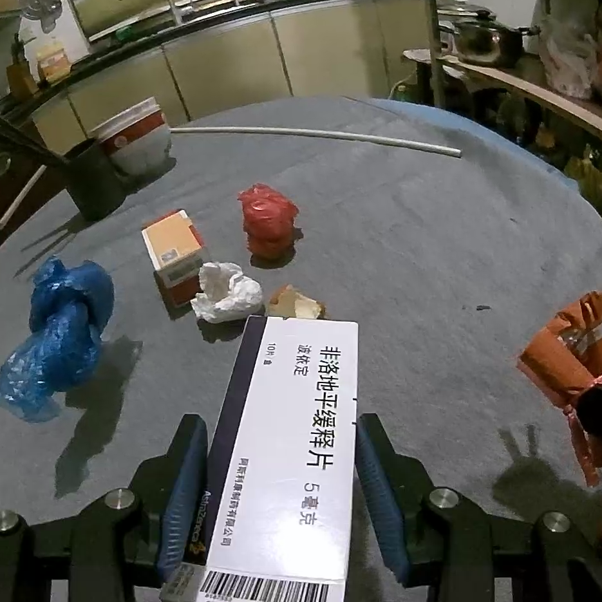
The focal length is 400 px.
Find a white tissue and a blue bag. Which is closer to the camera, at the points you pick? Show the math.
White tissue: pixel (232, 295), depth ≈ 30.4 cm
Blue bag: pixel (71, 303), depth ≈ 25.6 cm
Compare the depths: 25.6 < 30.4
Closer: blue bag
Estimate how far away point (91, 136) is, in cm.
49.2
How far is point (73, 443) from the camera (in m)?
0.28
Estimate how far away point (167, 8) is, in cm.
142.6
